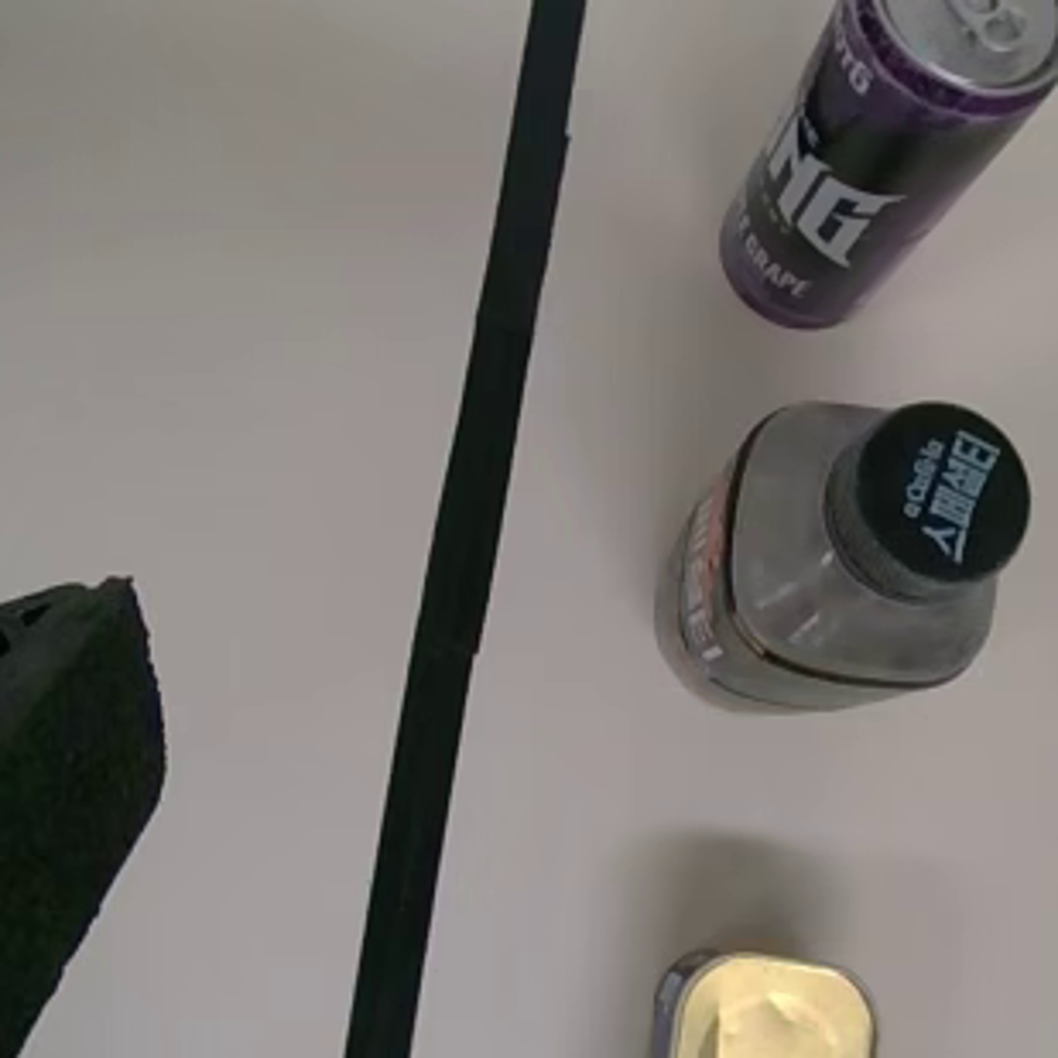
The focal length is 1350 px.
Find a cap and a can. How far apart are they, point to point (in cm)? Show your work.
Cap: pixel (926, 501), depth ≈ 27.2 cm
Can: pixel (956, 22), depth ≈ 31.8 cm
Difference across the image ≈ 11.6 cm
Depth difference = 31.8 - 27.2 = 4.6 cm
Straight-line distance = √(difference across the image² + depth difference²) = √(11.6² + 4.6²) = 12.5 cm
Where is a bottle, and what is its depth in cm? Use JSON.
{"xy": [850, 542], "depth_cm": 27.5}
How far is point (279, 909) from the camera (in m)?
0.38
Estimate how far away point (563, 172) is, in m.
0.45
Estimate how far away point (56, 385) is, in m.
0.40
